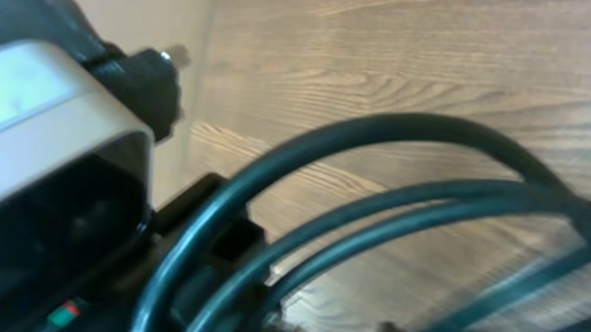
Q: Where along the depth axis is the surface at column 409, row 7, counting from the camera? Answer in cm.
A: About 49.9 cm
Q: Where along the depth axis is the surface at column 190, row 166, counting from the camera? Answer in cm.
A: About 91.3 cm
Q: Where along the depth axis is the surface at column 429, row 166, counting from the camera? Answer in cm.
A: About 45.0 cm
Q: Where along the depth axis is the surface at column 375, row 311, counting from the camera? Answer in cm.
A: About 48.6 cm
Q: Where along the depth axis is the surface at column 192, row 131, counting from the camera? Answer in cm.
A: About 92.4 cm
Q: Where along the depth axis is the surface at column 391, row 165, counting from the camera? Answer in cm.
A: About 49.1 cm
